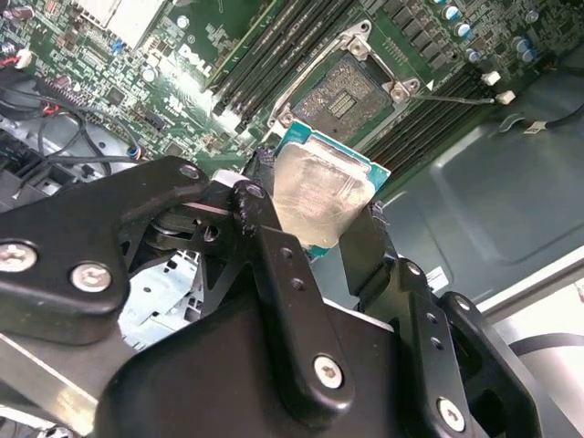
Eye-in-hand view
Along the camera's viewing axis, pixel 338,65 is 10 inches out.
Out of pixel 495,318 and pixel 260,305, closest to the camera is pixel 260,305.
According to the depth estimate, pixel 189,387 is 2 inches from the camera.
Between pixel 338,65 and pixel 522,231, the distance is 6 inches.
